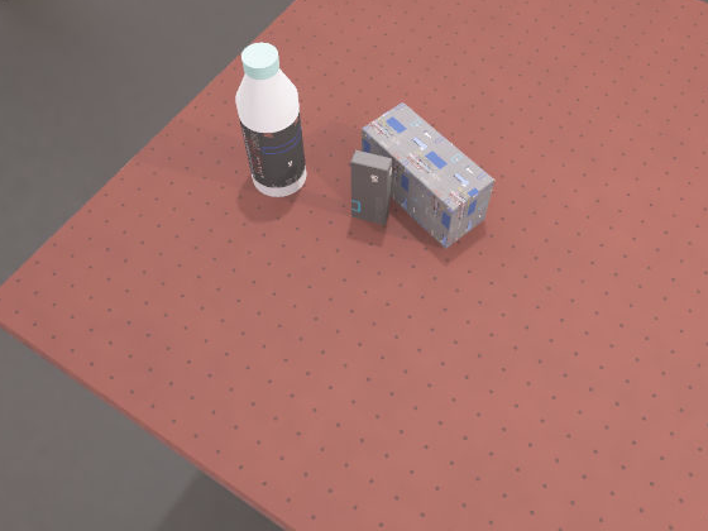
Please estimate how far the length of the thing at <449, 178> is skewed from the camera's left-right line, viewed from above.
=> 50 deg
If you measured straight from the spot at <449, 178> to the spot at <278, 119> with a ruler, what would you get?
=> 159 millimetres
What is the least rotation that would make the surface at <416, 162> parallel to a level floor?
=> 0 deg
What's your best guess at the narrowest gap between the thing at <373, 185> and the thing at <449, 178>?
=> 14 millimetres
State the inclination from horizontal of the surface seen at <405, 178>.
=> 90 deg
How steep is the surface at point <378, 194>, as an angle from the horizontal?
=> 90 deg
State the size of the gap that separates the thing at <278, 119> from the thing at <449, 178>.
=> 56 millimetres
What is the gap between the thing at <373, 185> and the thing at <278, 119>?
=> 59 millimetres
